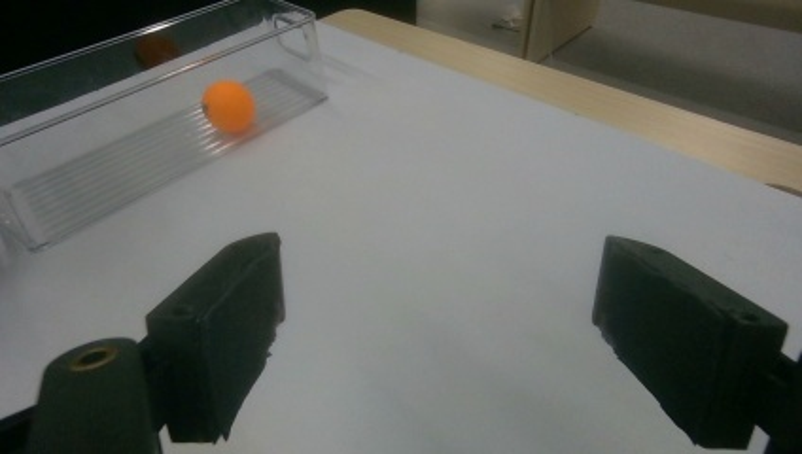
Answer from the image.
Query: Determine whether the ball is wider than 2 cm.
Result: yes
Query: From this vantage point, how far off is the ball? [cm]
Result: 31.8 cm
